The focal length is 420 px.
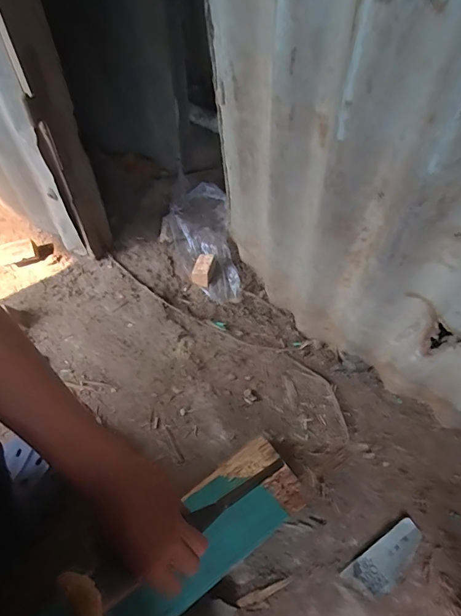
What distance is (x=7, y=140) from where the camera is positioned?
0.527 m

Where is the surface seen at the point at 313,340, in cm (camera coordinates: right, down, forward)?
(12.7, 5.1, 64.3)

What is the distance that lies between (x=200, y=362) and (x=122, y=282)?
7.35 inches

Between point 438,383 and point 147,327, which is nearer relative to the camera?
point 438,383

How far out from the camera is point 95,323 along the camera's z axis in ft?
2.087

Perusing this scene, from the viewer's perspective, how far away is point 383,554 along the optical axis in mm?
492

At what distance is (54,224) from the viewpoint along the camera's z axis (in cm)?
66.9

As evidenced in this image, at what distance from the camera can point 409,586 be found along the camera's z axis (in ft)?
1.560

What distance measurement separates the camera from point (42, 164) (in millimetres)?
529

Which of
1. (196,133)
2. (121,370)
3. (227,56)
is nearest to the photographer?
(227,56)

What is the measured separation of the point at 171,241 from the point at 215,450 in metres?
0.353

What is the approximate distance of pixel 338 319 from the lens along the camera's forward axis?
1.858 ft

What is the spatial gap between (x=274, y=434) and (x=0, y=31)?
0.545 metres

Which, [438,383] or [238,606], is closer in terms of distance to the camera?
[238,606]

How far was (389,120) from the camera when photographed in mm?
325

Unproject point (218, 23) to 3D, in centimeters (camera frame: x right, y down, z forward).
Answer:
(-1.2, -26.9, 40.6)

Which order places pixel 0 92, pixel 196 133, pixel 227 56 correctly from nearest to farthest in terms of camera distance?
pixel 227 56 → pixel 0 92 → pixel 196 133

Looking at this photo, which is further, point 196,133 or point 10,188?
point 196,133

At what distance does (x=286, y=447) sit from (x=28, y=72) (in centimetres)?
53.4

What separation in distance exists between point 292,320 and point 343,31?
41.5cm

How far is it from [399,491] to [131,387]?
384 mm

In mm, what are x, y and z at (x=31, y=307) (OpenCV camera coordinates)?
(-320, -1, 657)

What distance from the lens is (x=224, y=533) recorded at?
1.521 ft
